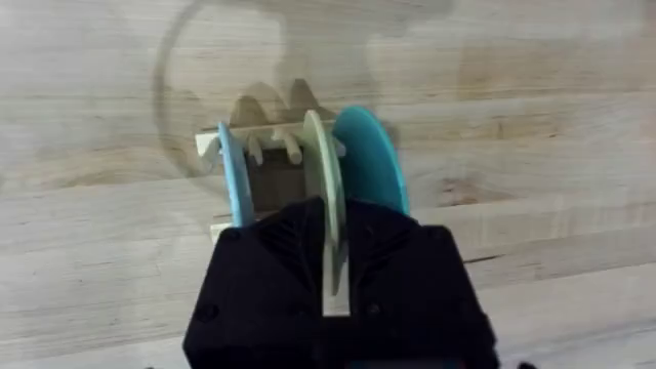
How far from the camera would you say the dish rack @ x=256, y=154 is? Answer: 26.1 cm
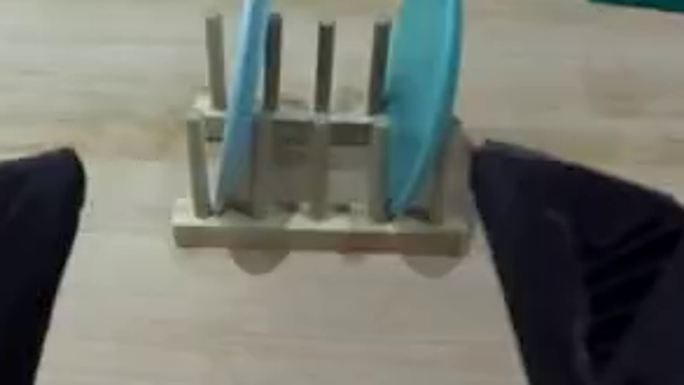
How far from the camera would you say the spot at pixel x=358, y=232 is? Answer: 36.9 cm
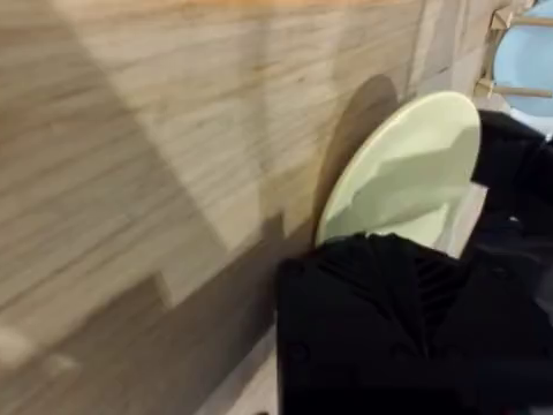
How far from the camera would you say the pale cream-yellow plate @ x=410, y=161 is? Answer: 19.5 cm
